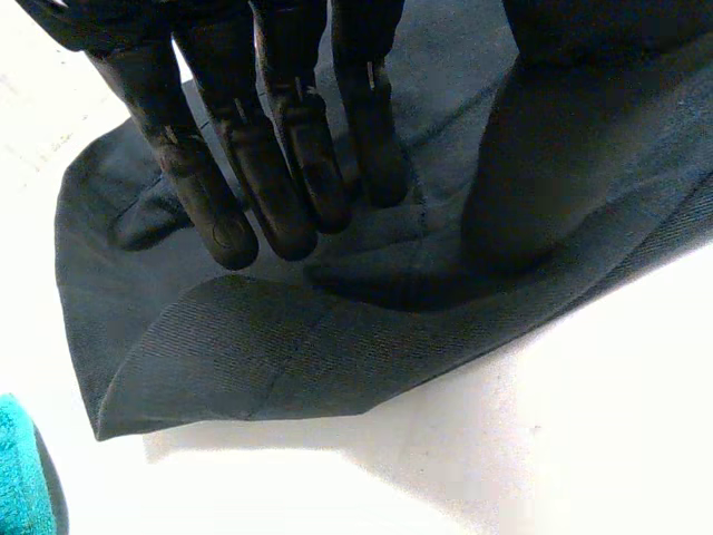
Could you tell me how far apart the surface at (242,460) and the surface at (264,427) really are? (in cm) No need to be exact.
1

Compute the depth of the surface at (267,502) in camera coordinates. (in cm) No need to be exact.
11

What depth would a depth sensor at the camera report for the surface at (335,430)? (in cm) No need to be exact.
12

